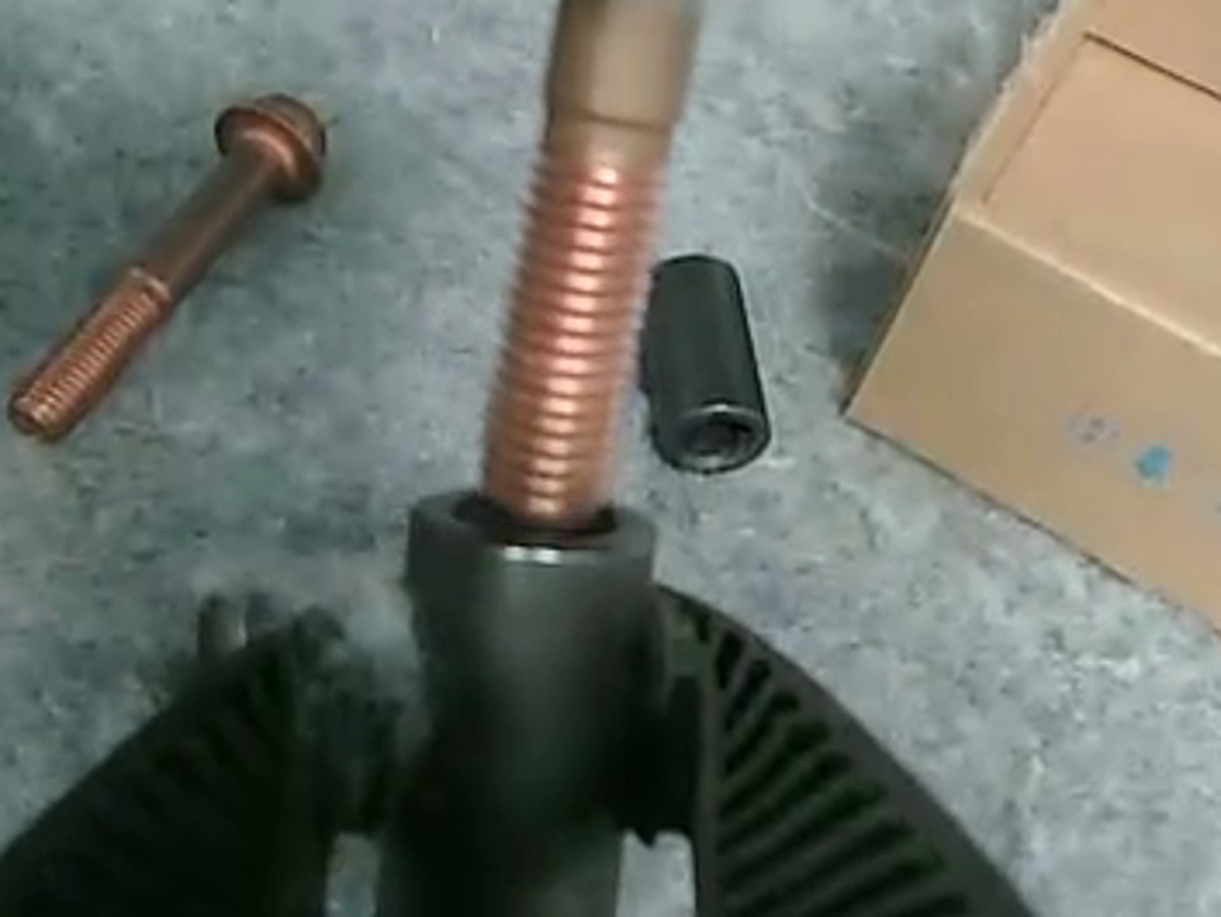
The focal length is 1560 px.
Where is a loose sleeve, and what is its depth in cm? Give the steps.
Position in the image: (707, 365)
Opposite edges: (675, 257), (717, 471)
Size in pixels = sqrt((717 - 675)^2 + (471 - 257)^2) = 218 px
True size: about 3.8 cm
Depth = focal length * true size / size in pixels = 1560 * 3.8 / 218 = 27.2 cm
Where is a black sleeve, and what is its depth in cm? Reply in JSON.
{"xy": [506, 832], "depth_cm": 11.5}
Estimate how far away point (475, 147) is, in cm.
29.2
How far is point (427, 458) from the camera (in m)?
0.241
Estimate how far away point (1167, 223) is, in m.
0.323
